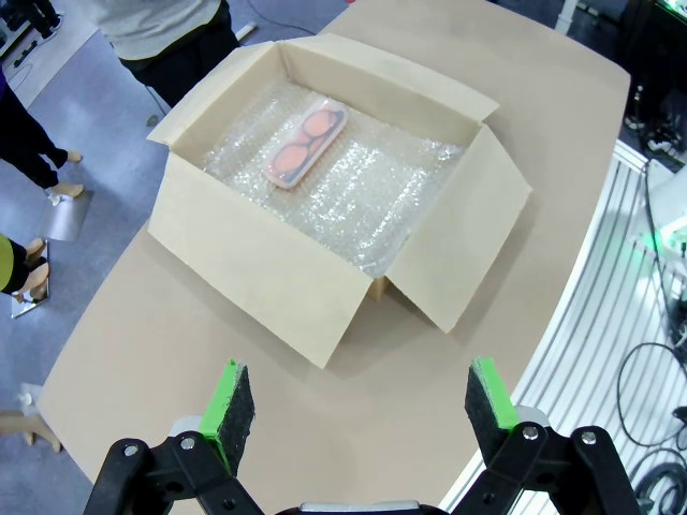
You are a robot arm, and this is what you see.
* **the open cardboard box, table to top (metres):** 0.103
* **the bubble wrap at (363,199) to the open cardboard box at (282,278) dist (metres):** 0.174
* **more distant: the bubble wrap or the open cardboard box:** bubble wrap
